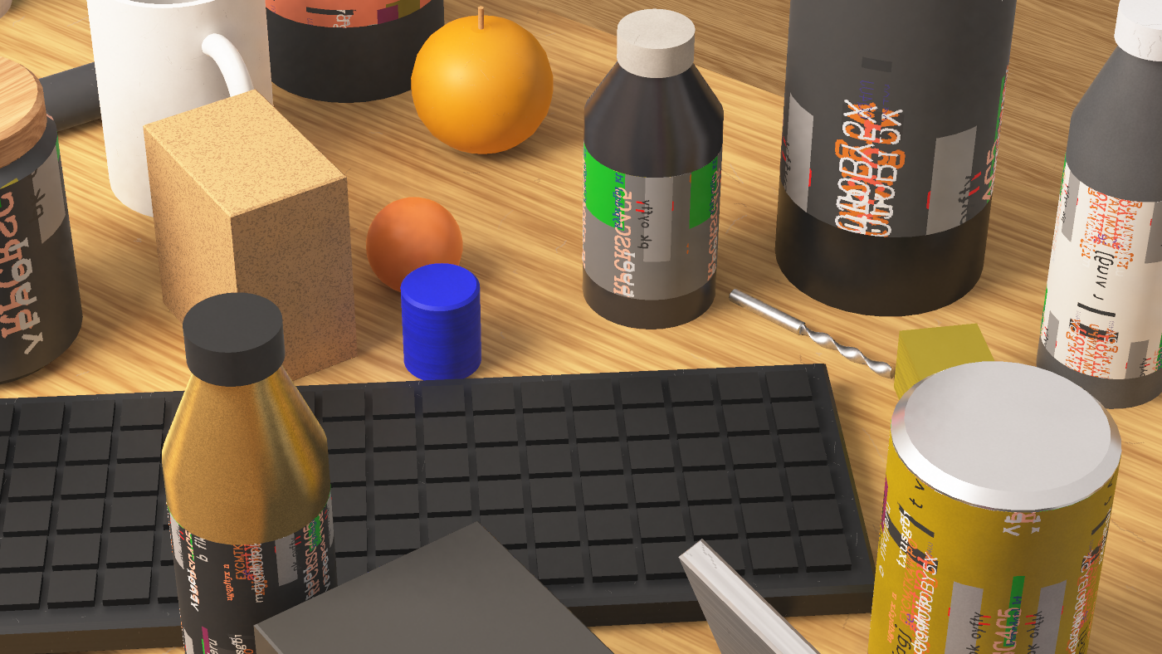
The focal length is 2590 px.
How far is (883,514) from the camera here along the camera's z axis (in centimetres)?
85.6

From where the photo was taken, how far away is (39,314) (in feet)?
3.31

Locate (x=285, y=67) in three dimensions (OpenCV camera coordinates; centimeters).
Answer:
(-13.6, -11.9, 118.7)

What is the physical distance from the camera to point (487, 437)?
97.2cm

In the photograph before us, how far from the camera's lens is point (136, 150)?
109.5 centimetres

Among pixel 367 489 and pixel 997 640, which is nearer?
pixel 997 640

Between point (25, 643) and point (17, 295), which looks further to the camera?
point (17, 295)

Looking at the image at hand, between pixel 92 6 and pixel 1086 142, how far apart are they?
1.342 feet

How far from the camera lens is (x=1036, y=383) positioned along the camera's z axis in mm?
850

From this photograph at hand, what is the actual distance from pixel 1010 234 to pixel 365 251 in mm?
275

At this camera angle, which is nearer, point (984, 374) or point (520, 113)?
point (984, 374)

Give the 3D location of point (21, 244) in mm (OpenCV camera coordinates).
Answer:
(-213, -31, 985)

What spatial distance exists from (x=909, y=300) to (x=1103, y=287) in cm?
9.9

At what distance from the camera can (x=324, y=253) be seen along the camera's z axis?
1.00 m

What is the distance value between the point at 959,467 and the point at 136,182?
43.7 cm

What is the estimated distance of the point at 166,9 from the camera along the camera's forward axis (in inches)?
41.27

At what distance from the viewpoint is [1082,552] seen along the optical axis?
829 millimetres
